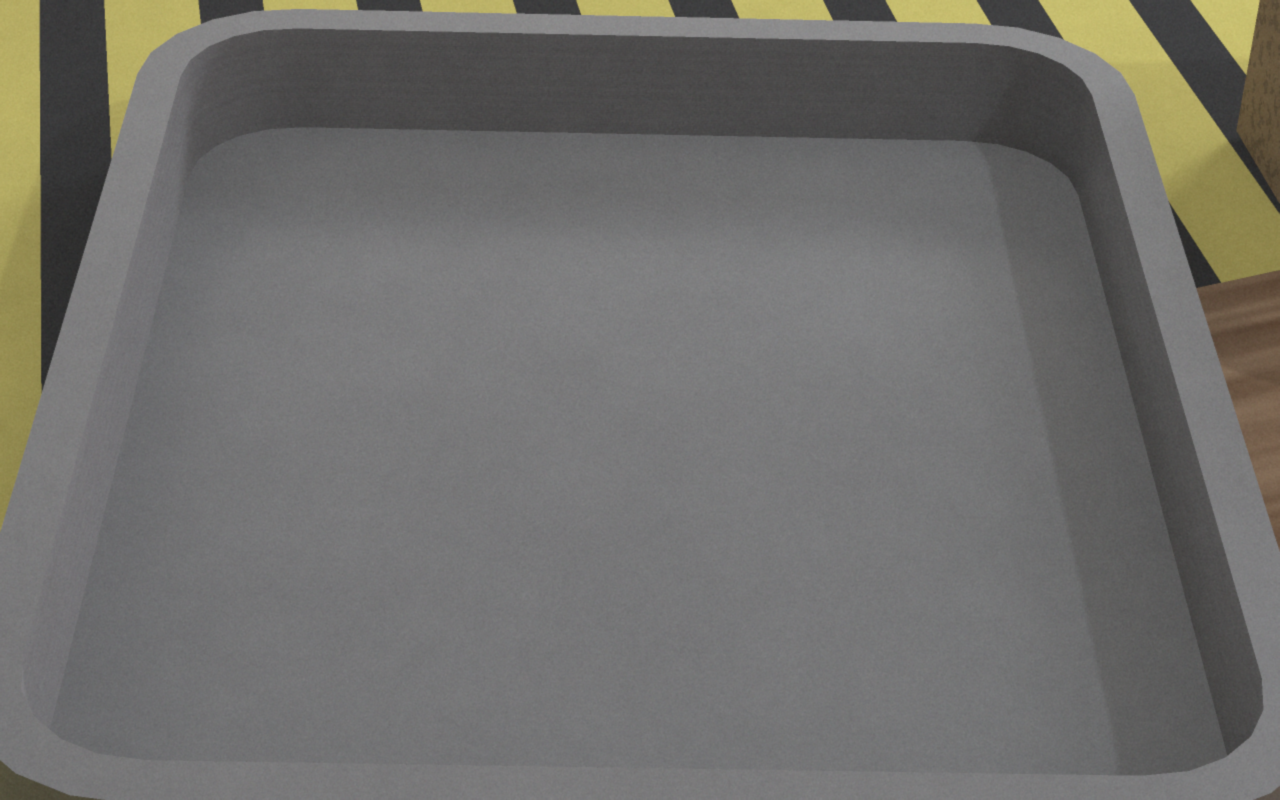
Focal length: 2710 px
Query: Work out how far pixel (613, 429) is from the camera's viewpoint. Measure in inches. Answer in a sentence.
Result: Along the camera's viewing axis, pixel (613, 429) is 16.5 inches out.
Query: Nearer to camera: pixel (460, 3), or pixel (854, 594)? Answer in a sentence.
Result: Of pixel (854, 594) and pixel (460, 3), the one nearer the lens is pixel (854, 594).
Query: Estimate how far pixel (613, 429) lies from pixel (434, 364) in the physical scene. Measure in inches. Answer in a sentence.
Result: The real-world distance between pixel (434, 364) and pixel (613, 429) is approximately 1.3 inches.
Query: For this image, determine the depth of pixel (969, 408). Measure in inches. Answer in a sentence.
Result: Seen from the camera, pixel (969, 408) lies at a depth of 16.8 inches.
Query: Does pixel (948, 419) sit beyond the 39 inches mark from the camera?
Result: no
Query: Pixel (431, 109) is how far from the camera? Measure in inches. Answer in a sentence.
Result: Along the camera's viewing axis, pixel (431, 109) is 19.3 inches out.
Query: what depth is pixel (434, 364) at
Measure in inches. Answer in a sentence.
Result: In this image, the depth of pixel (434, 364) is roughly 17.0 inches.
